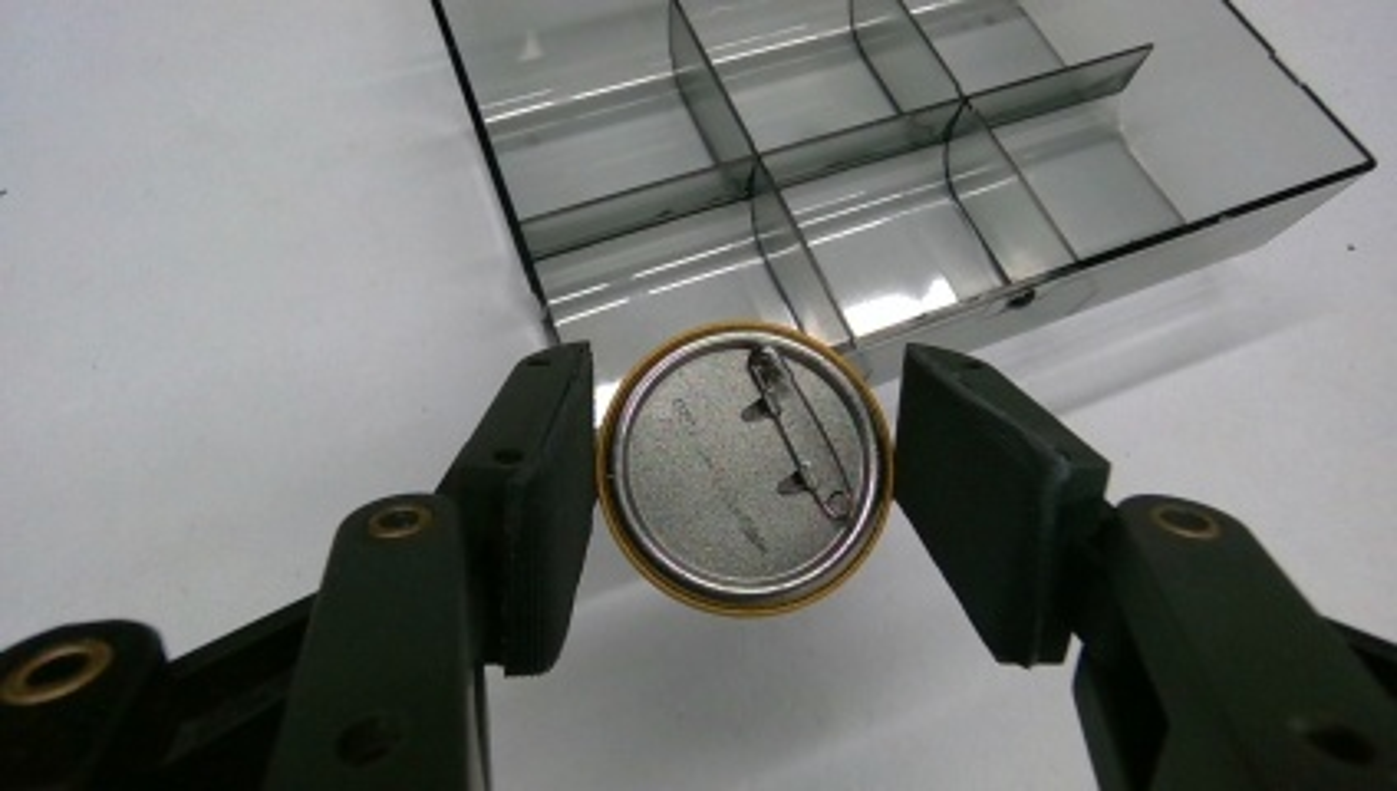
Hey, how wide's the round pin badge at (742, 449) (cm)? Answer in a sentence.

It's about 4.0 cm across.

